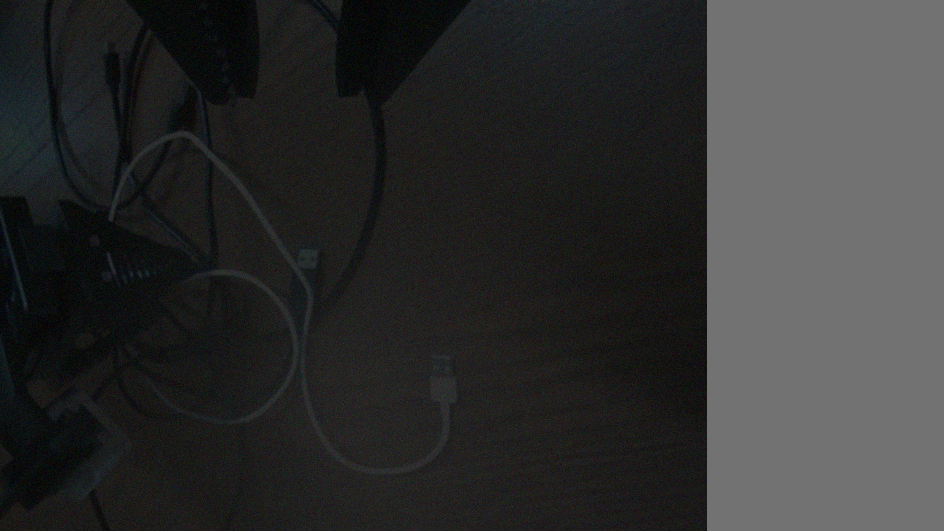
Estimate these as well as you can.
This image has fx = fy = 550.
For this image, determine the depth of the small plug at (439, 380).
~311 mm
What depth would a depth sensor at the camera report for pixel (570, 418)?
~288 mm
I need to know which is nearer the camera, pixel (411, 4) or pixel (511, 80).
pixel (411, 4)
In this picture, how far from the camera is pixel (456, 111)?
~274 mm
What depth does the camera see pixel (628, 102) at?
~242 mm
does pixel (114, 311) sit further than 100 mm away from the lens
yes
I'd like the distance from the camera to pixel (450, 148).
~280 mm
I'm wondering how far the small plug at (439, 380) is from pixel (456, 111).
~144 mm
